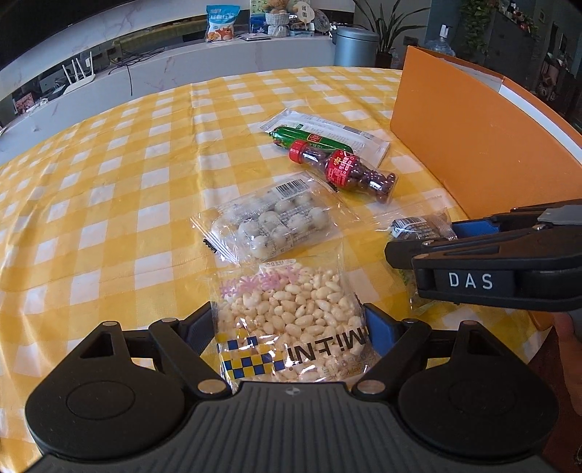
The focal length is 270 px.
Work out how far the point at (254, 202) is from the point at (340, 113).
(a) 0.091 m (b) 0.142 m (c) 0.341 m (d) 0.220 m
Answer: (d)
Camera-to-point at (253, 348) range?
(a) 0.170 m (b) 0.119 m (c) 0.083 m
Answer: (b)
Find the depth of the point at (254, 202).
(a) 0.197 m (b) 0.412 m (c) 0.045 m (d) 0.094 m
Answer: (a)
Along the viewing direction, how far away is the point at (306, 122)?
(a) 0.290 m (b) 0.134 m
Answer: (a)
